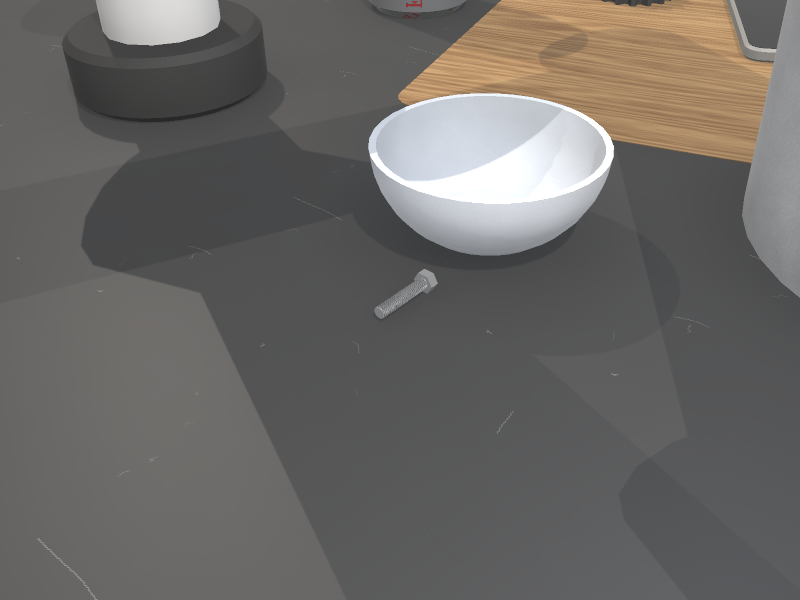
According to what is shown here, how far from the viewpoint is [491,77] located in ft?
1.64

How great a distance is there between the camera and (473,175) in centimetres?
38.9

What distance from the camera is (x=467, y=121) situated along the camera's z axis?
1.270 ft

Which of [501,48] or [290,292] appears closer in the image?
[290,292]

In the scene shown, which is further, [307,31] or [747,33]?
[307,31]

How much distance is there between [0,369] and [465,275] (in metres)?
0.17

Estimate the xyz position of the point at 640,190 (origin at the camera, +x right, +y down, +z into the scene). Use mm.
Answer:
(109, -50, 392)

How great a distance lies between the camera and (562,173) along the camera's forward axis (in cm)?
37.3

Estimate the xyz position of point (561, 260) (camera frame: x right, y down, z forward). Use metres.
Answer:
(0.065, -0.016, 0.348)

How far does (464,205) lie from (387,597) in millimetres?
143

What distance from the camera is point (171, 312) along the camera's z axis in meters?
0.33

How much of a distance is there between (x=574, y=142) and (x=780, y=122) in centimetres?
8.2

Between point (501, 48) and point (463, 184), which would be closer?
point (463, 184)

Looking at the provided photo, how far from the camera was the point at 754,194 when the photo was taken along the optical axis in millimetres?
351

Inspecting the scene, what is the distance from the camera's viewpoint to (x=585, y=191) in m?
0.32

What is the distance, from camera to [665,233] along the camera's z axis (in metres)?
0.36

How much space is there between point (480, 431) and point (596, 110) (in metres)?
0.25
